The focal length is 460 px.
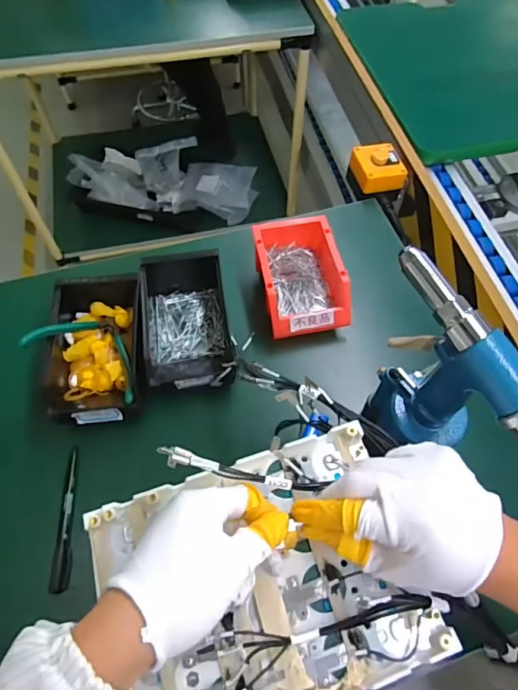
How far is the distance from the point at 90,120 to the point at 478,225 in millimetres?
2174

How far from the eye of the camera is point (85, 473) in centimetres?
54.1

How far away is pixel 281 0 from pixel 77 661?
147.6 centimetres

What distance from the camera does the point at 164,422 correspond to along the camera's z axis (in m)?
0.57

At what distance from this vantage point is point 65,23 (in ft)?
3.74

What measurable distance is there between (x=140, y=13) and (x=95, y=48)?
0.570 ft

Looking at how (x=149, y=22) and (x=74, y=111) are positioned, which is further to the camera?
(x=74, y=111)

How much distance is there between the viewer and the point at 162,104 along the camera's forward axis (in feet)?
7.26

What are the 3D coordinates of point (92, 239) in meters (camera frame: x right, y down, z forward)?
(-0.600, -0.382, 1.668)

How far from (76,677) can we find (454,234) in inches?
27.33

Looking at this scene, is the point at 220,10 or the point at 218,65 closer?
the point at 220,10

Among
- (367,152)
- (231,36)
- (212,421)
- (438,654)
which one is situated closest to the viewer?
(438,654)

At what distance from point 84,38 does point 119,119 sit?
45.56 inches

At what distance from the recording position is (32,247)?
1790 millimetres

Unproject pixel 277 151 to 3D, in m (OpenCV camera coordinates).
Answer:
(0.080, -0.829, 1.927)

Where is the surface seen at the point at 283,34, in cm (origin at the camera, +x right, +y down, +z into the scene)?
(6.2, -77.0, 110.4)

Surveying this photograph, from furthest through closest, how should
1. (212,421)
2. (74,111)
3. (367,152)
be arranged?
(74,111), (367,152), (212,421)

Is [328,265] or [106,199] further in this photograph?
[106,199]

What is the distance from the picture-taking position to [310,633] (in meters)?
0.33

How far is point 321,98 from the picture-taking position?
1556 mm

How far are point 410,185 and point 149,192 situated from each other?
1.16 m

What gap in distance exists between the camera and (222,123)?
185.0 centimetres

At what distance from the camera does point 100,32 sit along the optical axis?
3.738 ft
